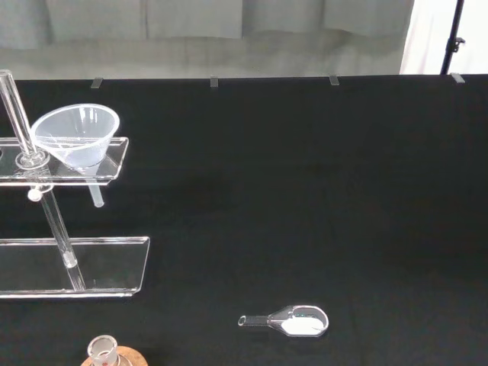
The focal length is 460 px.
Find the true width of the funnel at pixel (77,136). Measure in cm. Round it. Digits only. 8
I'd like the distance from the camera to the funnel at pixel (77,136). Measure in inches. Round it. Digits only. 20
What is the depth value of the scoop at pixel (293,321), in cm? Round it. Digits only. 56
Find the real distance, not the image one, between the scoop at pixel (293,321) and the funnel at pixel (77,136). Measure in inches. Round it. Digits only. 13
